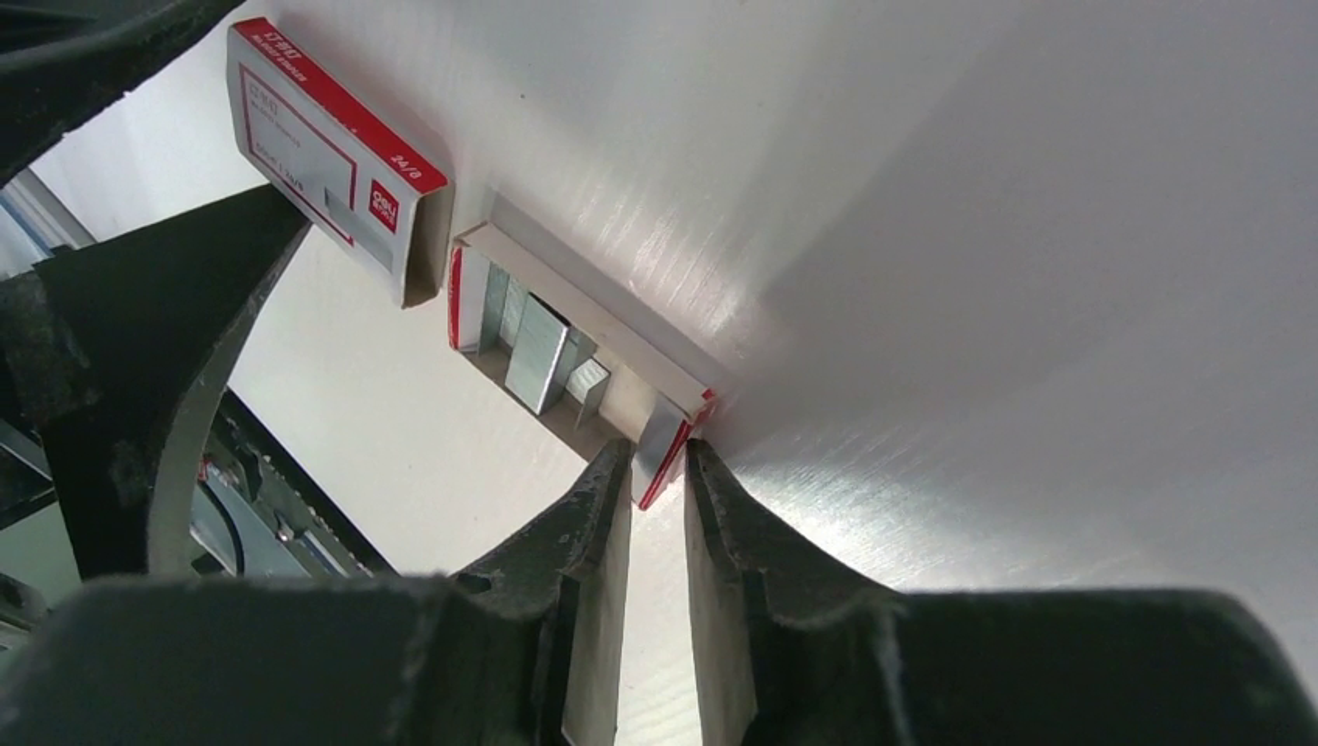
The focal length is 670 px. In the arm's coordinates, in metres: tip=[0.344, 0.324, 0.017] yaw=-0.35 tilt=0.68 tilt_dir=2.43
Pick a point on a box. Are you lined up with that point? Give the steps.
Box: pixel (369, 187)
Going straight down, the gripper lands at: (656, 450)
Gap right in the image ≈ -0.078 m
Gap up in the image ≈ 0.044 m
Image right, in the arm's axes = (cos(yaw), sin(yaw)) = (cos(-0.35), sin(-0.35)) = (0.939, -0.343)
Image up, in the arm's axes = (-sin(yaw), cos(yaw)) = (0.343, 0.939)
Move = gap right · image right + gap up · image up = -0.078 · (0.939, -0.343) + 0.044 · (0.343, 0.939) = (-0.058, 0.068) m
New position = tip + move = (0.344, 0.324) + (-0.058, 0.068) = (0.286, 0.392) m
Distance to move = √((-0.058)² + 0.068²) = 0.089 m
Lined up (within 0.02 m)? 0.089 ≥ 0.02, so no
